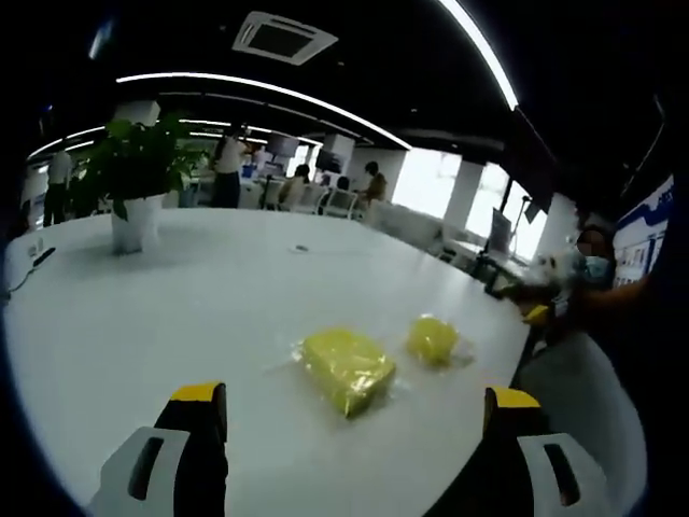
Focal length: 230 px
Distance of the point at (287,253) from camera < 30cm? No.
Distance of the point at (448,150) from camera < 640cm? Yes.
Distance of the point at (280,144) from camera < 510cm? Yes.
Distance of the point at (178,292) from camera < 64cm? Yes.
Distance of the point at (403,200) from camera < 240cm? No.
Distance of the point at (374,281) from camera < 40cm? No.
